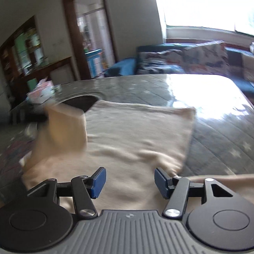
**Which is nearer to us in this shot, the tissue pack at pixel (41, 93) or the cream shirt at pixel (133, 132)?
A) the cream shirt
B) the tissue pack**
A

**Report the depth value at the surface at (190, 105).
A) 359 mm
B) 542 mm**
A

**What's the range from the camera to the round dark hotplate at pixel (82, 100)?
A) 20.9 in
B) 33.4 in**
A

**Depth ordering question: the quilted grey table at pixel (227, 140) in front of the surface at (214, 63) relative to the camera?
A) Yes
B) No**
A

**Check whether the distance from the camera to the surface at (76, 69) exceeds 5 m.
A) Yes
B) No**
B

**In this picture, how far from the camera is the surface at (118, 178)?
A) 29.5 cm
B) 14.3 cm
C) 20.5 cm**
C

